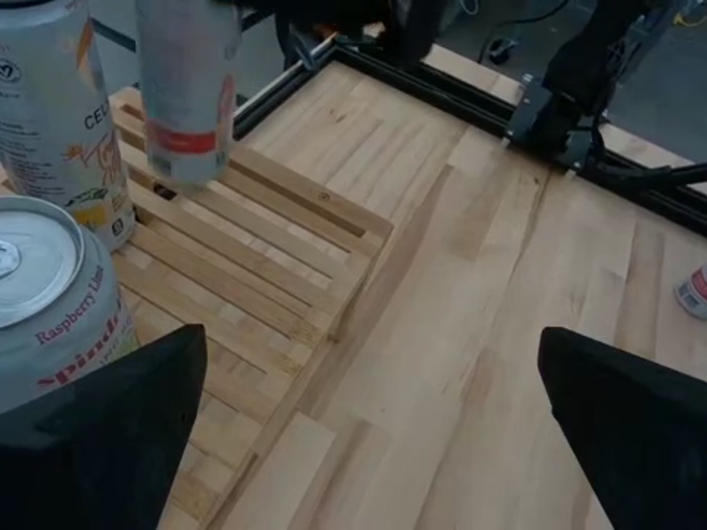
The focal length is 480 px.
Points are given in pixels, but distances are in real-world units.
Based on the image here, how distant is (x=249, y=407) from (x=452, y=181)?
492 mm

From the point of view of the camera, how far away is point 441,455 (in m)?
0.438

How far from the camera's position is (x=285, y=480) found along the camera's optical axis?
15.64 inches

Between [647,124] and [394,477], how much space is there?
2.727m

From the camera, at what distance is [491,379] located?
1.629ft

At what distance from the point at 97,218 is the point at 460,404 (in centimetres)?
36.5

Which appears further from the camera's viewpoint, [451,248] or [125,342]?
[451,248]

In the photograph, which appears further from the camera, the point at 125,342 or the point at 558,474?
the point at 558,474

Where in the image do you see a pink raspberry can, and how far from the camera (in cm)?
(5, 301), 14.1 cm

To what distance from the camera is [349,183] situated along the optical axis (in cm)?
62.5

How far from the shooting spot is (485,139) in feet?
2.432

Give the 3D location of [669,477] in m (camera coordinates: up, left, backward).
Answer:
(-0.032, -0.048, -0.073)

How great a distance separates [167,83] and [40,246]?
146mm

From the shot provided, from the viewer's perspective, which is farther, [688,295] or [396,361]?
[688,295]

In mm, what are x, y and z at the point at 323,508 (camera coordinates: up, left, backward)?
(-202, 25, -391)

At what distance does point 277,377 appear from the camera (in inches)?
10.71

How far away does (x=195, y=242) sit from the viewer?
314 mm

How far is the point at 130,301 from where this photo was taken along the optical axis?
0.912 feet
